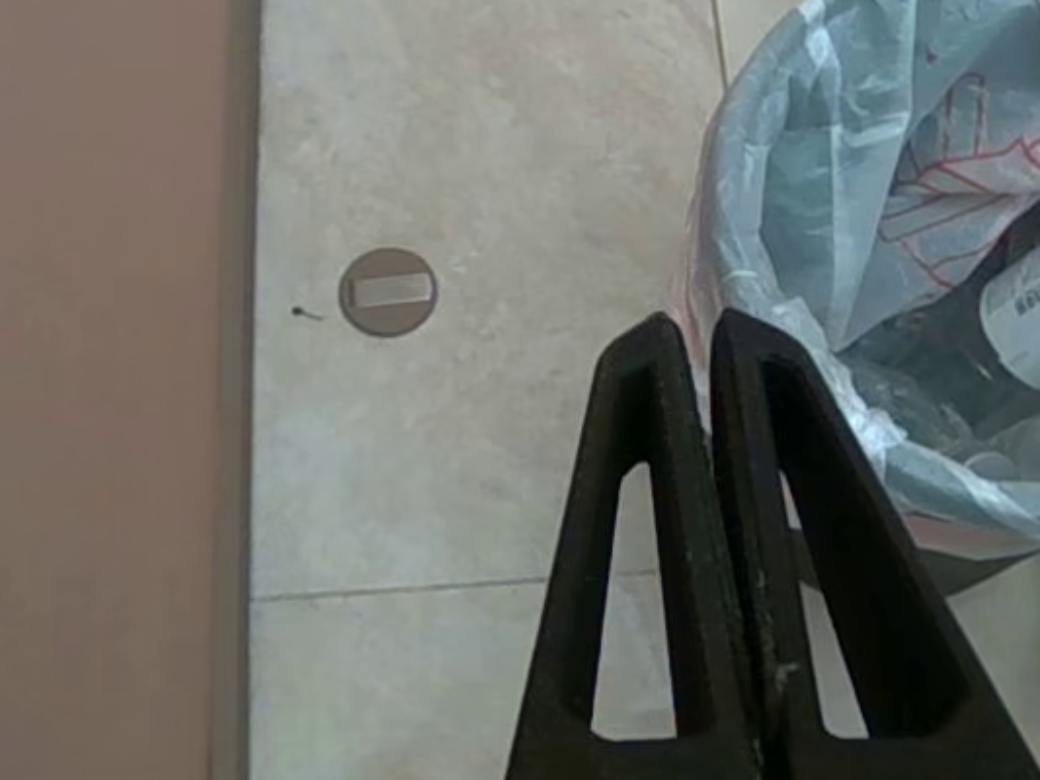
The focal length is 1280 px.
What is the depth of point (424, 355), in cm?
74.7
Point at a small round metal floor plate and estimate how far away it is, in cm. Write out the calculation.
Pixel: (391, 281)
Endpoints: (338, 292), (436, 292)
Span in pixels = 436 - 338 = 98 px
Real span ≈ 5.8 cm
Depth = focal length × real span / span in pixels = 1280 × 5.8 / 98 = 75.8 cm
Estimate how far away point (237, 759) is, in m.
0.636
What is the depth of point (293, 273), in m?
0.759
